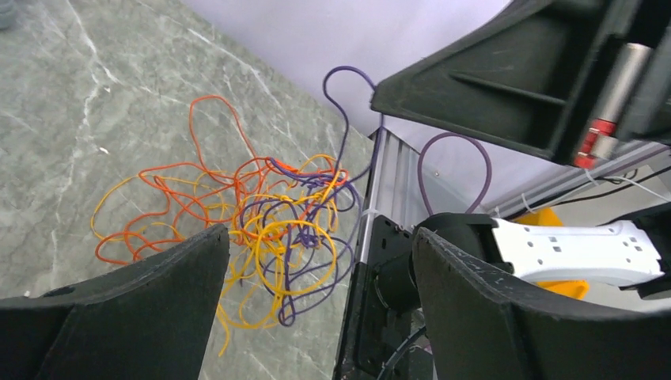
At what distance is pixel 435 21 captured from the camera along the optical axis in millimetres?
452

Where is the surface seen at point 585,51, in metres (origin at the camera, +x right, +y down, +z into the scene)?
(0.101, -0.057, 0.136)

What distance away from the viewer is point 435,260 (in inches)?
4.49

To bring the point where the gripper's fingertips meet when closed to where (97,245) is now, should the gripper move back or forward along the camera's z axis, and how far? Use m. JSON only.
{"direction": "forward", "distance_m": 0.115}

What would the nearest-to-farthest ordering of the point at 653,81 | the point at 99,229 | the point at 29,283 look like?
the point at 653,81
the point at 29,283
the point at 99,229

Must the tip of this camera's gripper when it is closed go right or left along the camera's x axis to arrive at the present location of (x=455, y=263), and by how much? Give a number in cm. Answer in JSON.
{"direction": "right", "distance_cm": 4.1}

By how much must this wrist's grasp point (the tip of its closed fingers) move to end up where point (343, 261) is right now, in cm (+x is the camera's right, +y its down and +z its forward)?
(1.6, 6.4, 25.3)

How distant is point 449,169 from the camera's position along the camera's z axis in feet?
2.083

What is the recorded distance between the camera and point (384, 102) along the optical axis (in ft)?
0.501

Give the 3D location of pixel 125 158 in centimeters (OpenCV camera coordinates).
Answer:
(-19.1, -3.1, 30.9)

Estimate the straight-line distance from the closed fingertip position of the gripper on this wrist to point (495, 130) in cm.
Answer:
9.2

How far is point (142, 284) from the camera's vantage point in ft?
0.271

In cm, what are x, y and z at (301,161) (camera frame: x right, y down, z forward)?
(-4.2, -4.0, 44.5)

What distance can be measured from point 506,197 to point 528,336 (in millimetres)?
650

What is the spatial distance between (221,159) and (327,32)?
0.253 meters

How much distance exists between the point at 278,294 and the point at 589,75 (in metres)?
0.290

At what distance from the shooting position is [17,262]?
23.2 centimetres

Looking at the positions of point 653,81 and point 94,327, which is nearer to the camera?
point 94,327

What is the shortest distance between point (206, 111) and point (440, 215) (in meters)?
0.281

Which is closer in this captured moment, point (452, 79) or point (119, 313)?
point (119, 313)

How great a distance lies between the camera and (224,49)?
46.0 cm

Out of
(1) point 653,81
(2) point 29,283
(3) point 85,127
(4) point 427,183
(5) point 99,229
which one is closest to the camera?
(1) point 653,81

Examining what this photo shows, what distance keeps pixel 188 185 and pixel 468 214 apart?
274 mm

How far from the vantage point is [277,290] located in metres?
0.331

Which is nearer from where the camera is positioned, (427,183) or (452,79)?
(452,79)

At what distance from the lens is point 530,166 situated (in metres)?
0.596

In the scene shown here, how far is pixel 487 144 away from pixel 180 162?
0.484 metres
